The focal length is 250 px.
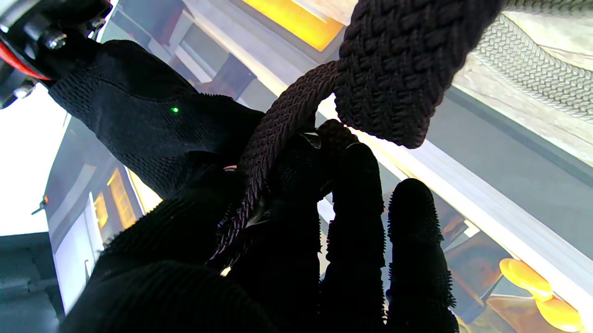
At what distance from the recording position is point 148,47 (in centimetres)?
77.2

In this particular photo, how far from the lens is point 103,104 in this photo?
0.387 ft

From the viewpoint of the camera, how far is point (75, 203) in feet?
2.901

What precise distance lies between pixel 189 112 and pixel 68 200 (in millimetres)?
1119

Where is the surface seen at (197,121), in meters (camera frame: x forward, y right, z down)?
(0.110, -0.040, -0.023)

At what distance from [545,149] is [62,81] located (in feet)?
1.567

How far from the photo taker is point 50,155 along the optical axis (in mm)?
1021

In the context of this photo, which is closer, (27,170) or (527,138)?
(527,138)

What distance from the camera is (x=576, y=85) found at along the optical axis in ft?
0.612

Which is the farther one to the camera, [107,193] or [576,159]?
[107,193]

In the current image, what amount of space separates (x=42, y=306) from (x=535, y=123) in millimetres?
2377

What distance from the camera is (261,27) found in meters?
0.571

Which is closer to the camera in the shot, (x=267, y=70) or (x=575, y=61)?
(x=575, y=61)

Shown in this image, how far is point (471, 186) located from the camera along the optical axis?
34.6 cm

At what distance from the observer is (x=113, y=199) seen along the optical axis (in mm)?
760

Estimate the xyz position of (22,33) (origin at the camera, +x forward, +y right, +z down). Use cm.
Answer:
(10.1, -10.9, -5.8)

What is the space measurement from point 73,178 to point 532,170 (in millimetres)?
1262

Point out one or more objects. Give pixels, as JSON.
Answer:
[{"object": "belt", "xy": [389, 69]}]
